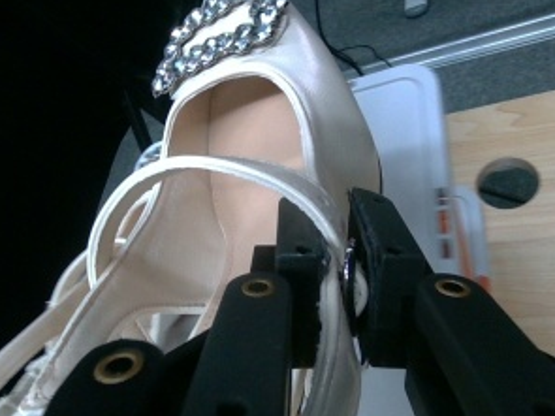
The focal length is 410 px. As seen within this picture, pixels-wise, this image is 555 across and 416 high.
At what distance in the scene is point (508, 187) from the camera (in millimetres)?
348

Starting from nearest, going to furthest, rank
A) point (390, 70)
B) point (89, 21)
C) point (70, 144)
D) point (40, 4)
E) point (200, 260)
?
point (200, 260) < point (390, 70) < point (40, 4) < point (89, 21) < point (70, 144)

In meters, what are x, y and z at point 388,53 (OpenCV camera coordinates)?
(0.354, -0.492, 1.287)

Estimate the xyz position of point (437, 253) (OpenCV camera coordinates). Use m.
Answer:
(0.073, 0.021, 0.184)

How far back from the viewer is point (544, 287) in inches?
11.82

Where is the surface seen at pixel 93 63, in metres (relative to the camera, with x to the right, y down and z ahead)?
(-0.578, -0.455, 1.296)

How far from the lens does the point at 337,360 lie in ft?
0.260

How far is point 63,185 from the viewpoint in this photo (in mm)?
1316

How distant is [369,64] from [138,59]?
0.781 meters

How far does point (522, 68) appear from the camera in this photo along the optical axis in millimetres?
1023

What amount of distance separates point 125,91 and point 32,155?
1.256ft

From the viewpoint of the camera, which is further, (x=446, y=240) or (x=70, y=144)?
(x=70, y=144)

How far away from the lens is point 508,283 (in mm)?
314

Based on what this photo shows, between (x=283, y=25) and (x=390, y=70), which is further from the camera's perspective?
(x=390, y=70)

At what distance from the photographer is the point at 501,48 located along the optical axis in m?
1.078

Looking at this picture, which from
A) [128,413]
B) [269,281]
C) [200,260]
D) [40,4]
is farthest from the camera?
[40,4]

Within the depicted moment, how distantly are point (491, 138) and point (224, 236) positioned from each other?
12.06 inches

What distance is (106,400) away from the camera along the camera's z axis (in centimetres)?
5.3

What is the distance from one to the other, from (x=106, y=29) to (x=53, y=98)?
268mm

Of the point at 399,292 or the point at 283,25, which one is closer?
the point at 399,292

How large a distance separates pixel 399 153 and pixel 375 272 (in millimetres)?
154

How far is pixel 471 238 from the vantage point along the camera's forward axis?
0.336 metres

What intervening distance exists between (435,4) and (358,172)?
1372mm
